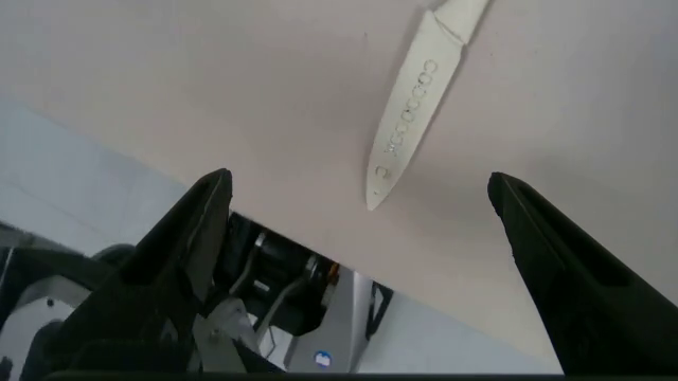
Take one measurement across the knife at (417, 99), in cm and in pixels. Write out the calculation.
Actual size ≈ 3.2 cm
Edges: (392, 88), (437, 109)
Size in the image = sqrt((437 - 392)^2 + (109 - 88)^2) = 50 px
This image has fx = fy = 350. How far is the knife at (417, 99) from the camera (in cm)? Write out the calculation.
Depth = focal length * actual size / size in the image = 350 * 3.2 / 50 = 22.4 cm
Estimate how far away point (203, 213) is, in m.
0.10
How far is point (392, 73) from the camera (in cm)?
22.4
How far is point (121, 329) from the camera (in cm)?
6.4
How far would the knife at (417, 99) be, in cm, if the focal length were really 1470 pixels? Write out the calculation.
Depth = focal length * actual size / size in the image = 1470 * 3.2 / 50 = 94.1 cm
